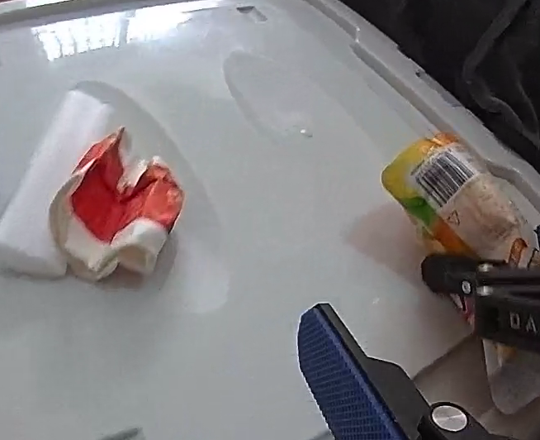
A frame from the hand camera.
farther of point (480, 51) and point (388, 389): point (480, 51)
farther of point (82, 277) and point (326, 153): point (326, 153)
farther of point (310, 117) and point (224, 234): point (310, 117)
point (459, 88) depth value: 393mm
